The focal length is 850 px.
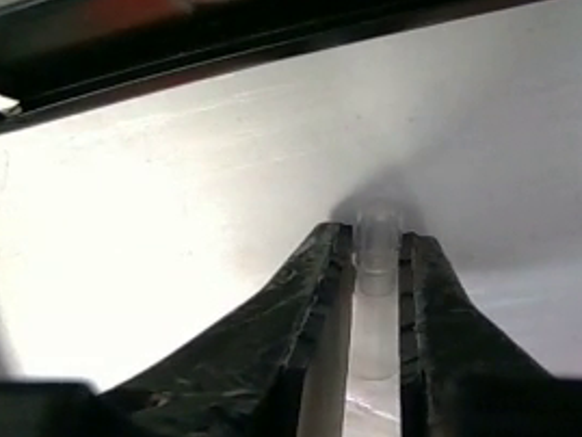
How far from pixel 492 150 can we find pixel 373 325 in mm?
41

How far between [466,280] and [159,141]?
5.9cm

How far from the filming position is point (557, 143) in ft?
0.451

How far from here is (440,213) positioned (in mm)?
147

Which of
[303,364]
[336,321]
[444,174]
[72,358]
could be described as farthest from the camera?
[72,358]

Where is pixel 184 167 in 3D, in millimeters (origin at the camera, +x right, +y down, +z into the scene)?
(-18, -9, 149)

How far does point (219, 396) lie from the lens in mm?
79

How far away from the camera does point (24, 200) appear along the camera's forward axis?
15.7 cm

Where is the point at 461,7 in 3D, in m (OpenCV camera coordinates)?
(0.020, -0.025, 0.098)

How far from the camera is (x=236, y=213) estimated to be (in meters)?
0.152

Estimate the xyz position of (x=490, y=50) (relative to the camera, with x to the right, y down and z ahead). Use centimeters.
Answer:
(3.2, -2.7, 13.2)

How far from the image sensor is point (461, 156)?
0.141 meters

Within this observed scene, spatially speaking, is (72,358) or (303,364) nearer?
(303,364)

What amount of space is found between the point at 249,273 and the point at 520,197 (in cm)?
5.1

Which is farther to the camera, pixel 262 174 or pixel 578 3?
pixel 262 174

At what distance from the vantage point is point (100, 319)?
0.167 m

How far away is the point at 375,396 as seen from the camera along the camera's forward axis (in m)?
0.168

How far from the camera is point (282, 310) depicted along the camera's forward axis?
0.106 m

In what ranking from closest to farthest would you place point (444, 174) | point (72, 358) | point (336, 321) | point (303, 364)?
1. point (303, 364)
2. point (336, 321)
3. point (444, 174)
4. point (72, 358)

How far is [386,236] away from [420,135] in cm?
2.0

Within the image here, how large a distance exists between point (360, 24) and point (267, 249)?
6.3 cm

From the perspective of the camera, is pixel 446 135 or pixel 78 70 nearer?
pixel 78 70

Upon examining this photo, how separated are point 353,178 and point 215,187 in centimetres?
2.4
